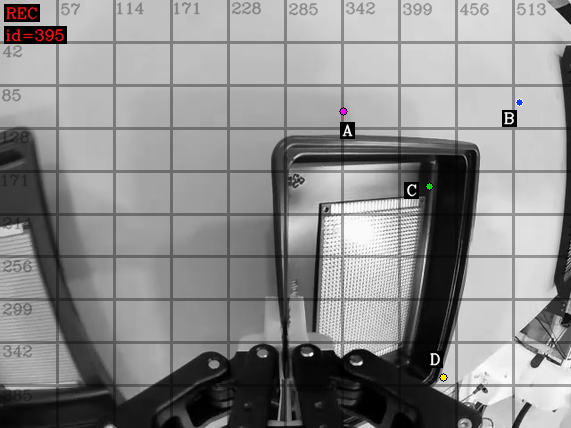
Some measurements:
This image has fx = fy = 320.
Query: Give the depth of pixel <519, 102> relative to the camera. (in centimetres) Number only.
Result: 31.4
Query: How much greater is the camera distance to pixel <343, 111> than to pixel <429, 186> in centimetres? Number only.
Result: 2.9
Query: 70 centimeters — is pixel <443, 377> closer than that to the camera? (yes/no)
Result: yes
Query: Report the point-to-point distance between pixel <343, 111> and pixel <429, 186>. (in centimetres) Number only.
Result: 7.9
